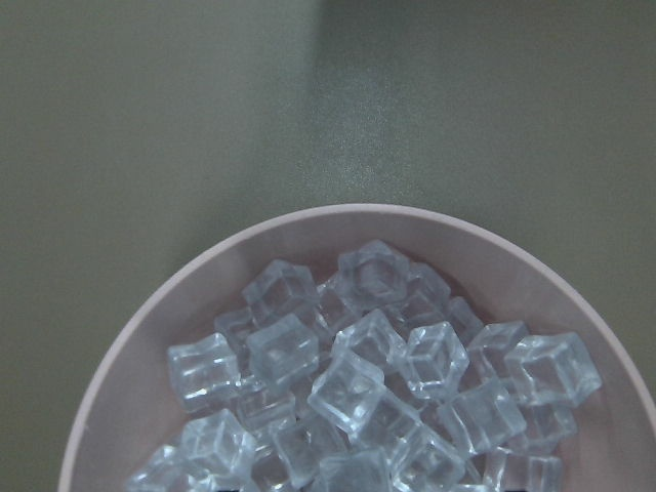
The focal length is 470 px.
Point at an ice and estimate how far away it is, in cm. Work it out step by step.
Position in the image: (203, 371)
Opposite edges: (171, 382), (237, 362)
Apparent size = sqrt((237 - 171)^2 + (382 - 362)^2) = 69 px
Physical size ≈ 2.7 cm
Depth = focal length * physical size / apparent size = 470 * 2.7 / 69 = 18.4 cm
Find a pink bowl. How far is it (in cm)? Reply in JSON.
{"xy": [128, 414], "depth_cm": 17.7}
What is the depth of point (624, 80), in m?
0.293
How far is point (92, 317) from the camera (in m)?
0.262
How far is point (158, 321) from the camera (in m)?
0.174
